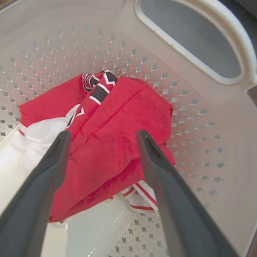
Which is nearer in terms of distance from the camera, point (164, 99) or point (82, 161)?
point (82, 161)

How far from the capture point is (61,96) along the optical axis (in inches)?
7.87

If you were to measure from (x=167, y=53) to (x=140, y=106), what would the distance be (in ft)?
0.165

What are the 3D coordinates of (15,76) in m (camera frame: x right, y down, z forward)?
(-0.113, -0.053, 0.161)

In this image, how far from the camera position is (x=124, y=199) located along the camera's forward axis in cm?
21.8

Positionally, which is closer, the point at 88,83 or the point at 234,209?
the point at 234,209

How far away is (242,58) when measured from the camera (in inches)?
4.73

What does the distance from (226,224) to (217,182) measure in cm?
3.4

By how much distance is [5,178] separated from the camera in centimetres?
20.7

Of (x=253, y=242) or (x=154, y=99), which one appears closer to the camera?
(x=253, y=242)

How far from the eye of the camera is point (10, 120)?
7.69 inches

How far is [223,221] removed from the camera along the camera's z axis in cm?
12.9

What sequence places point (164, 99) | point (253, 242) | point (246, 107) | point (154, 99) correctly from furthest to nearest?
point (164, 99) → point (154, 99) → point (246, 107) → point (253, 242)

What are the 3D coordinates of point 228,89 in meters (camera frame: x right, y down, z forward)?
(0.076, -0.030, 0.139)

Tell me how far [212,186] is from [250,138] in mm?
49

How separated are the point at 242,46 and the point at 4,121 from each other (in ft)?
0.770

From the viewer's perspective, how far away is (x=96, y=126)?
0.148m

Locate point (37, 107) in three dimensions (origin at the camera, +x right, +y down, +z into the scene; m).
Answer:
(-0.107, -0.024, 0.192)

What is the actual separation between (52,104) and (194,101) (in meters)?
0.153

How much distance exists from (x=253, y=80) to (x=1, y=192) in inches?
11.14

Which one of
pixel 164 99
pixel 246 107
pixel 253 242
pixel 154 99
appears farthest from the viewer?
pixel 164 99

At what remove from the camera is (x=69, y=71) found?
204 mm

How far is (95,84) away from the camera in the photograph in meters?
0.183
